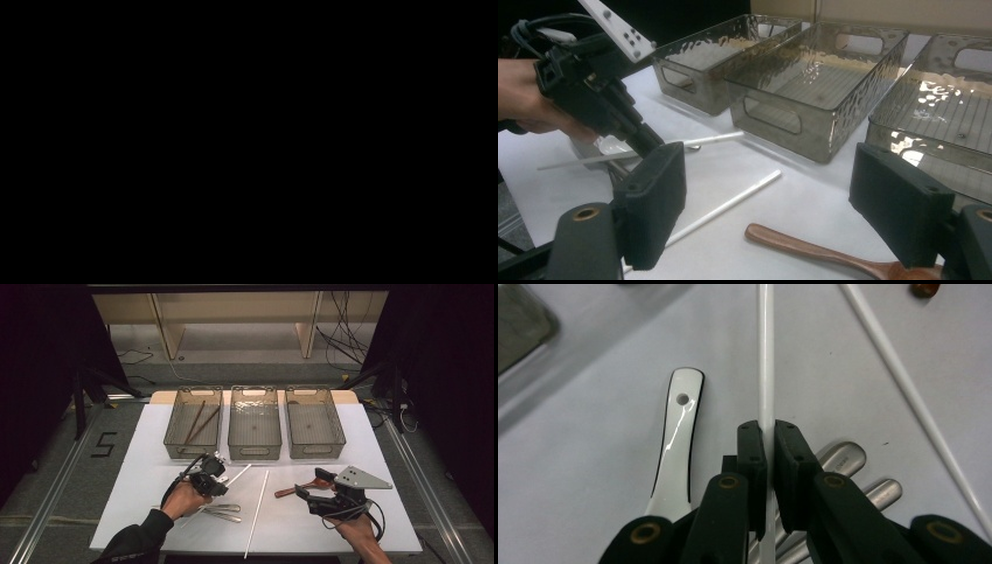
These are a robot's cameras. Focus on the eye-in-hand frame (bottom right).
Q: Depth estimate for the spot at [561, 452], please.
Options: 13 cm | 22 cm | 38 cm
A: 13 cm
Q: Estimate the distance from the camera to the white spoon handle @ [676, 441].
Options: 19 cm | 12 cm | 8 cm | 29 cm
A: 12 cm
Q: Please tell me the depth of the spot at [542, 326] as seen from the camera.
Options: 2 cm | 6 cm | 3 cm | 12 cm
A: 12 cm
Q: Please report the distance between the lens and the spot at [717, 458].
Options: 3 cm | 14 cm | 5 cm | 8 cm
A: 14 cm
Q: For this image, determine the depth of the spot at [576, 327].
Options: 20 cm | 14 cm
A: 14 cm
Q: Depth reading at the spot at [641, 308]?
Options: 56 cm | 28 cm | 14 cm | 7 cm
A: 14 cm
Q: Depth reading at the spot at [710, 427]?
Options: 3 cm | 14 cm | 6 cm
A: 14 cm
